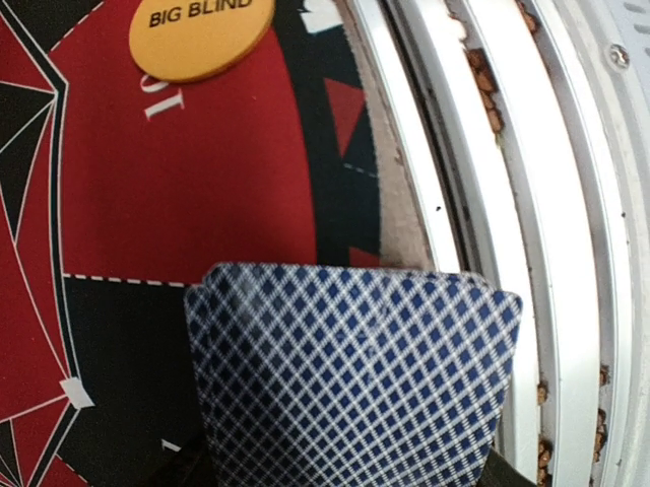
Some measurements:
From the lens, the point at column 125, row 465 is about 10 centimetres away.
As the crow flies, the point at column 261, row 229 to the point at column 125, row 465 is 11 centimetres.
The camera sees the point at column 340, row 149 at a depth of 9 centimetres.
The scene depth at the point at column 168, row 284 is 9 centimetres.
